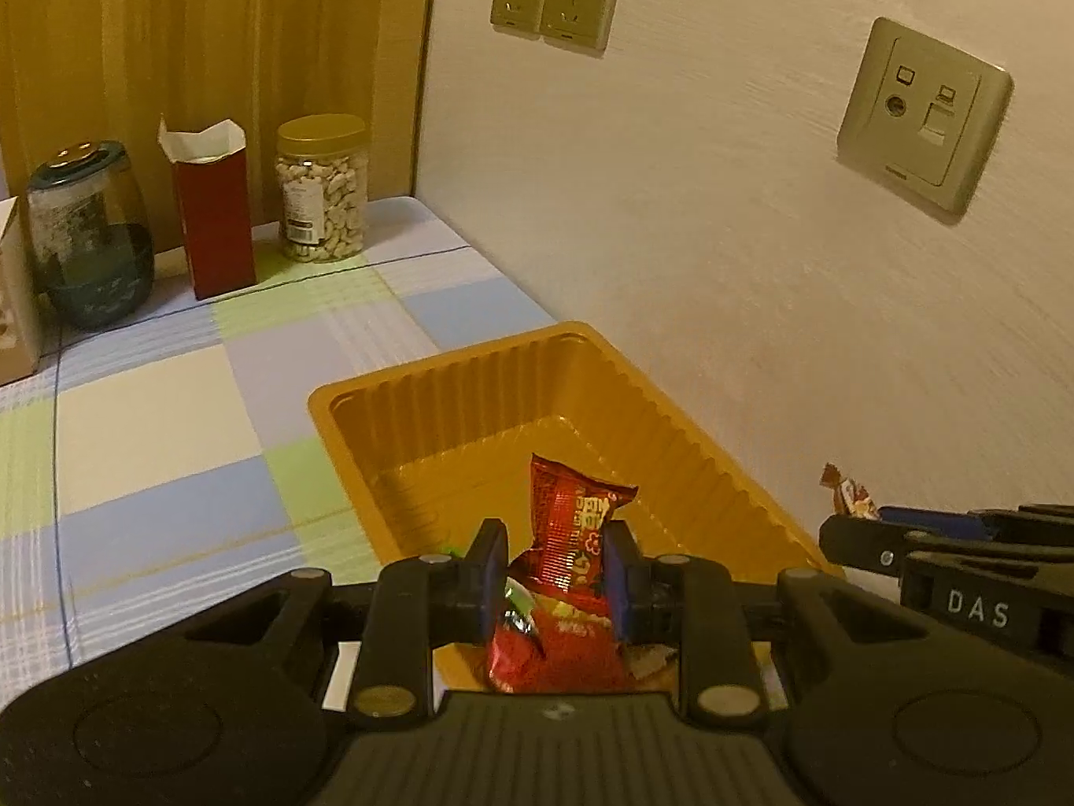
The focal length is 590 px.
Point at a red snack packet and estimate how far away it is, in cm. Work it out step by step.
Pixel: (570, 504)
Opposite edges: (555, 596), (584, 475)
Size in pixels = sqrt((584 - 555)**2 + (596 - 475)**2) = 124 px
Physical size ~ 3.4 cm
Depth = focal length * physical size / size in pixels = 590 * 3.4 / 124 = 16.2 cm
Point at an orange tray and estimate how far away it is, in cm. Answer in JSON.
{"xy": [430, 444], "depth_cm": 40.3}
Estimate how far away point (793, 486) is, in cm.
39.7
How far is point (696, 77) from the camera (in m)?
0.36
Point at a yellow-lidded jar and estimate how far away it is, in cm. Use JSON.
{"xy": [321, 153], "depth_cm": 51.1}
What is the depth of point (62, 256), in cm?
38.3
